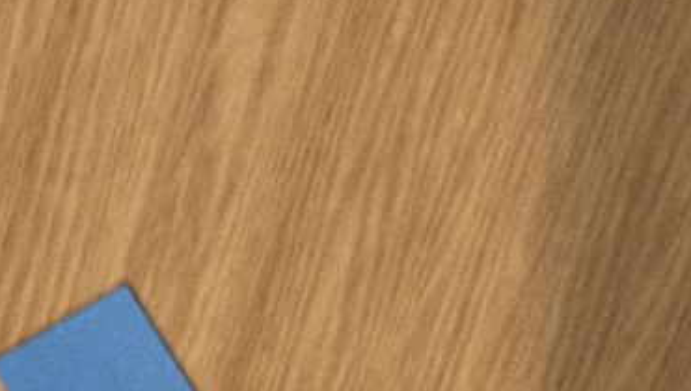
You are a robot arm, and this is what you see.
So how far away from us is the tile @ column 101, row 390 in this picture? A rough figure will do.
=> 34 centimetres
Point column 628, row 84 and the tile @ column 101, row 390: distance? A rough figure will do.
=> 18 centimetres
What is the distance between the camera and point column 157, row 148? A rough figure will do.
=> 33 centimetres
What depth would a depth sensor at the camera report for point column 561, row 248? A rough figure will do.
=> 34 centimetres
